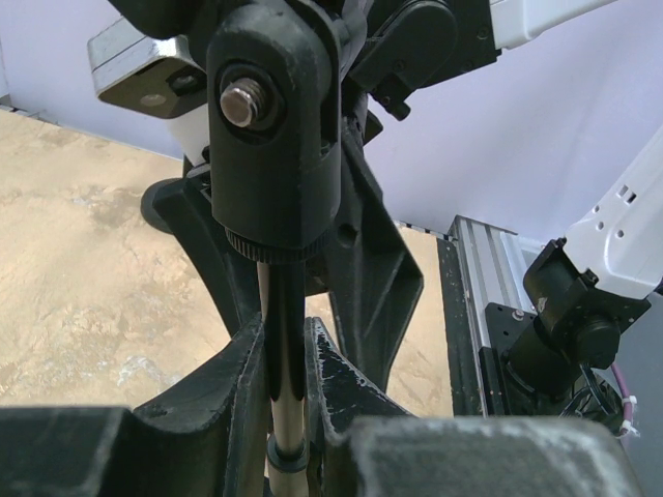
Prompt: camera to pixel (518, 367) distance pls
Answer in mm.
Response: ~448 mm

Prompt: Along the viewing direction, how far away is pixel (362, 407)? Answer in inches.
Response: ~3.0 in

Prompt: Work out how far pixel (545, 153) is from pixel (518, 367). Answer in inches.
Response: ~12.9 in

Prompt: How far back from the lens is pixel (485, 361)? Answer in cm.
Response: ~47.4 cm

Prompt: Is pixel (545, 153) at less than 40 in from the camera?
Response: yep

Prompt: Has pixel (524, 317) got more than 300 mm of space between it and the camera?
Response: yep

